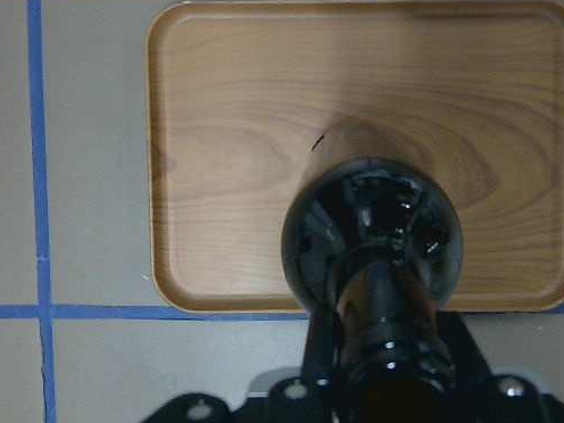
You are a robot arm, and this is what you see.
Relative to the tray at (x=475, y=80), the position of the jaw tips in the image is lower.
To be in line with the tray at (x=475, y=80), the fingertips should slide 82 mm right.
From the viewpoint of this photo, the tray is 379 mm away.
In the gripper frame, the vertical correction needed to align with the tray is 88 mm up.
